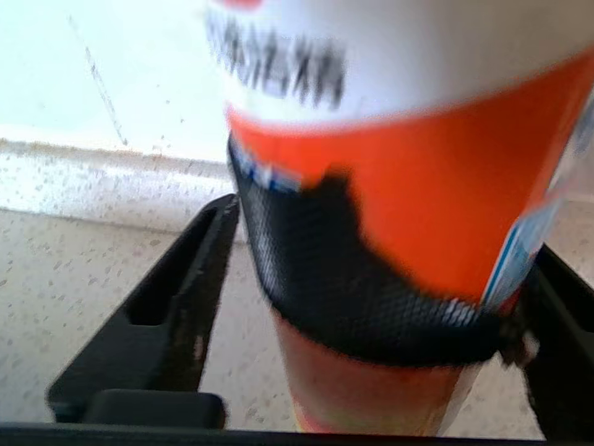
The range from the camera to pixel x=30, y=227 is 24.2cm.
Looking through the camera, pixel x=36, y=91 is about 20.4cm away.
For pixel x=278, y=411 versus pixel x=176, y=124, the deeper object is pixel x=176, y=124.
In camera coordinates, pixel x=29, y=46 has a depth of 18.6cm.
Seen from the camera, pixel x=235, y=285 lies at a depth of 19.6cm.
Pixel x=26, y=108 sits 21.4cm from the camera.
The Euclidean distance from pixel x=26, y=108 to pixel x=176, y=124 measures 8.3cm.
